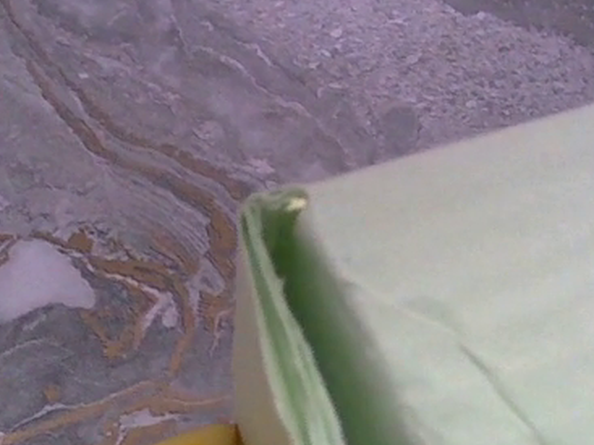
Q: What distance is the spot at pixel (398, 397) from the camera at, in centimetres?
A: about 6.7 centimetres
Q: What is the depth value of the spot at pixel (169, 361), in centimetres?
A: about 13.5 centimetres
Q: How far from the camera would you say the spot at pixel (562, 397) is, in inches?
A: about 2.7 inches
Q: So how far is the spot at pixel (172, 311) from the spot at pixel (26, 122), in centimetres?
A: about 5.8 centimetres
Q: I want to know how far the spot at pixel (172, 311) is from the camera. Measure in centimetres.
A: about 13.9 centimetres
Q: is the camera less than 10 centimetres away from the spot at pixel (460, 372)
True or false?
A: true
